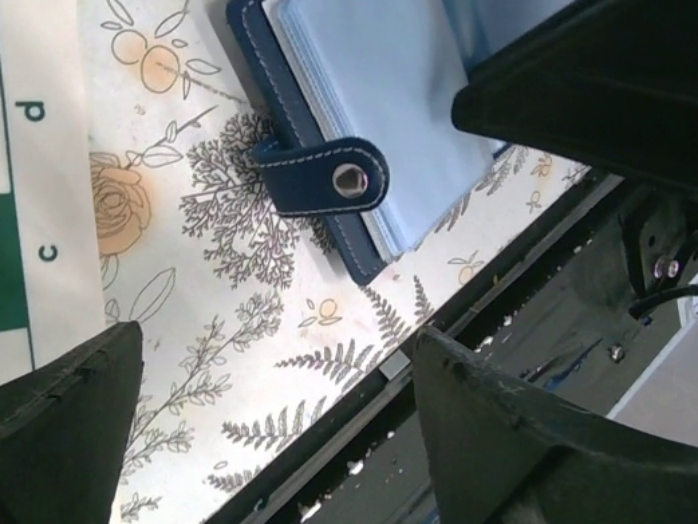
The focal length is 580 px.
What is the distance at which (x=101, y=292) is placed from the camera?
0.16 m

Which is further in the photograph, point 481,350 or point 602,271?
point 602,271

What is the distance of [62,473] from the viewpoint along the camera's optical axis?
0.304ft

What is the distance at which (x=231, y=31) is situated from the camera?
0.17 meters

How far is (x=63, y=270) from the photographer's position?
0.15 m

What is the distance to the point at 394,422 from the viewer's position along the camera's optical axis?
0.25 m

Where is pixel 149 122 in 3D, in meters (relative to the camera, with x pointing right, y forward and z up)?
(-0.056, 0.157, 0.039)

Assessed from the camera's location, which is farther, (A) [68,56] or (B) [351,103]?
(B) [351,103]

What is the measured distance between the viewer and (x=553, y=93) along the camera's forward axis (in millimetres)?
179

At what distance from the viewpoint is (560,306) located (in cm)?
30.5

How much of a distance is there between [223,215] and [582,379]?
0.24 m

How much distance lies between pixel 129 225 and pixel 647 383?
34.5 cm

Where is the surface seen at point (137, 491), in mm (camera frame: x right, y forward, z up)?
(-70, 181, -75)

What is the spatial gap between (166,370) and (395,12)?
13.5 centimetres

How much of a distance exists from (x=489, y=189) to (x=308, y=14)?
4.70 inches

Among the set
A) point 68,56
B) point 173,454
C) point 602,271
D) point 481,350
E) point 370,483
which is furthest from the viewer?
point 602,271

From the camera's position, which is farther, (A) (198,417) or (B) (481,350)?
(B) (481,350)

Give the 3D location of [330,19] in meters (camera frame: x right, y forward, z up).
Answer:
(-0.006, 0.171, 0.072)

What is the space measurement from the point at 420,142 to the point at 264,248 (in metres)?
0.07

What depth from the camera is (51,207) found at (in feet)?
0.47

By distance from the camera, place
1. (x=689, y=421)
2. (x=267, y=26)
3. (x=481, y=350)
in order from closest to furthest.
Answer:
(x=267, y=26), (x=481, y=350), (x=689, y=421)

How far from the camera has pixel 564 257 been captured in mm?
301

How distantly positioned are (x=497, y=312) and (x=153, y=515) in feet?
0.58
